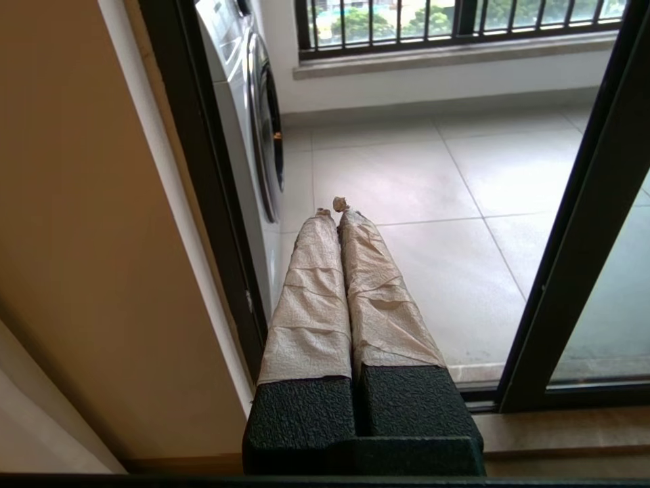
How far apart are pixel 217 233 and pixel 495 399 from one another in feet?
2.497

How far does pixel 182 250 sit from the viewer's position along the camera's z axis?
55.1 cm

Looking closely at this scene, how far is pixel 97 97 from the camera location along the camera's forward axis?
1.358 ft

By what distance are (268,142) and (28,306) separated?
2.478 feet

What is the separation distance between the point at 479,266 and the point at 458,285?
129 mm

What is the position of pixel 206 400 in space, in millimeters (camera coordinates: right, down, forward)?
(-221, 294, 807)

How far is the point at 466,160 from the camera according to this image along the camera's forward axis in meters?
2.047

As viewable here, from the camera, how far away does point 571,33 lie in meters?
2.402

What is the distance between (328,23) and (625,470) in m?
2.192

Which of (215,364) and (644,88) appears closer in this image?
(644,88)

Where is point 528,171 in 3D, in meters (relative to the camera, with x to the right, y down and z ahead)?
(0.879, -0.314, 1.955)

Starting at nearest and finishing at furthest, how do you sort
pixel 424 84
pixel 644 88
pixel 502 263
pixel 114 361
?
1. pixel 644 88
2. pixel 114 361
3. pixel 502 263
4. pixel 424 84

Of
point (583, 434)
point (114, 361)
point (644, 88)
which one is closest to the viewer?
point (644, 88)

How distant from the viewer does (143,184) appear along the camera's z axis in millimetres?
482

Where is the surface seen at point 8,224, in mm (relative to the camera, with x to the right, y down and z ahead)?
(-392, -24, 520)

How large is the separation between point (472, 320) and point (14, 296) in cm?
115.7

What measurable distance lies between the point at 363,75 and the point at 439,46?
1.554 ft

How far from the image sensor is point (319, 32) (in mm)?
2311

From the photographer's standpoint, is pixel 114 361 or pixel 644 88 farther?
pixel 114 361

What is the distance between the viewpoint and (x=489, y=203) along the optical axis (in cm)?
178.3

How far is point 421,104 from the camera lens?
242.8 cm

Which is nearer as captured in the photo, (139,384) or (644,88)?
(644,88)

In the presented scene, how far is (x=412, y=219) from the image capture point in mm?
1721
